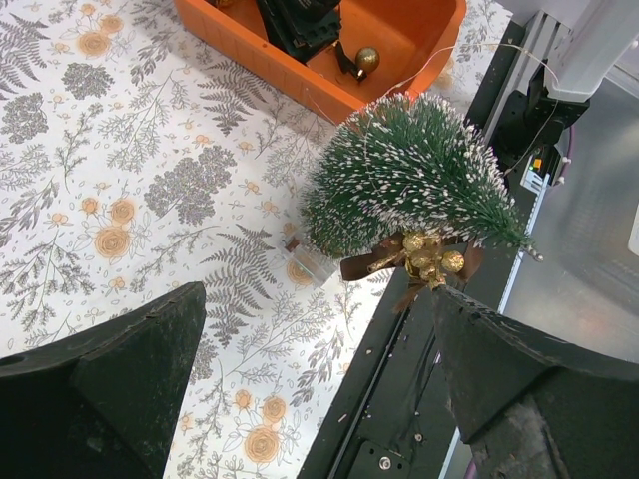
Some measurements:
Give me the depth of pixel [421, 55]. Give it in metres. It's roughly 0.609m from the lens.
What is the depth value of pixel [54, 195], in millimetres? The camera is 476mm from pixel [54, 195].
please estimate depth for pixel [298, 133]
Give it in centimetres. The depth is 56.8cm.
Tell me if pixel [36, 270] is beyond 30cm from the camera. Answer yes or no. yes
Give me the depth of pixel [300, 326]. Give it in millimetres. That's 498mm.
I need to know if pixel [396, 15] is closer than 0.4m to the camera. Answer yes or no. no
